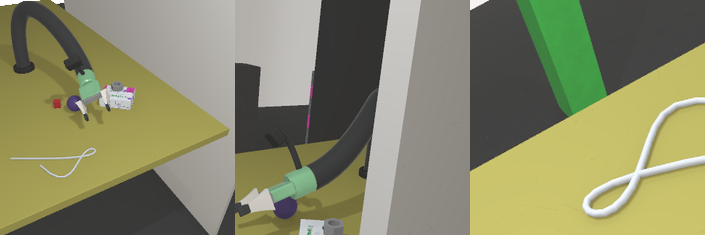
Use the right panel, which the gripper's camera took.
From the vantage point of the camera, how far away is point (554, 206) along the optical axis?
254mm

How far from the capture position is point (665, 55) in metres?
1.930

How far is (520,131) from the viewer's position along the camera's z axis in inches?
69.10

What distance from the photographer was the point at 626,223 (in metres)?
0.227

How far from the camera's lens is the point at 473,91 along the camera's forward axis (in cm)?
231.5
